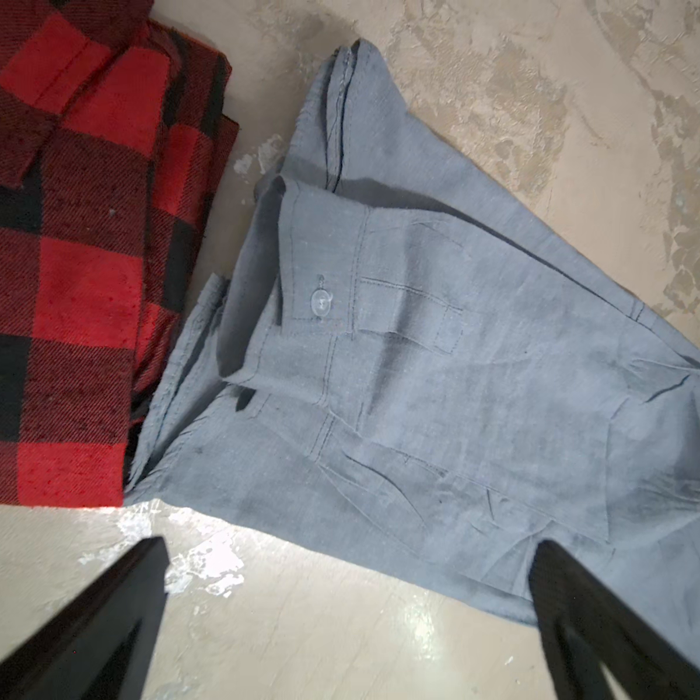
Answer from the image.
Pushing it away from the image centre, which direction does the red-and-black plaid shirt seen at (21, 132) go: right or left? Format: JSON
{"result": "left"}
If you were aiming the camera, would you swing it right or left to put the red-and-black plaid shirt seen at (21, 132) dead centre? Format: JSON
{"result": "left"}
